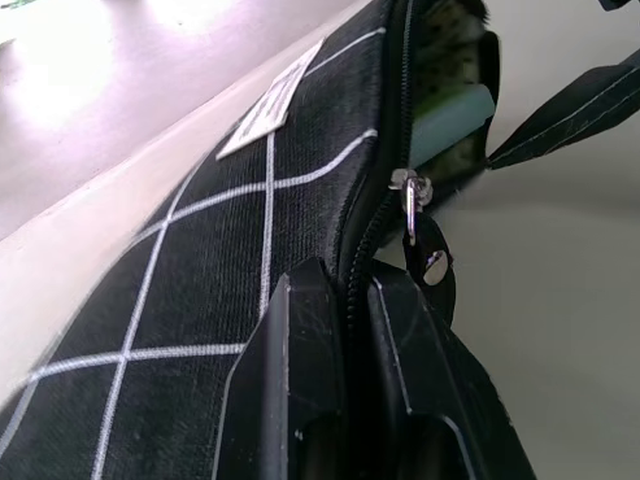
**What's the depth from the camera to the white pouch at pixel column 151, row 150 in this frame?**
I don't see any white pouch in this image.

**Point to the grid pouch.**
column 260, row 253

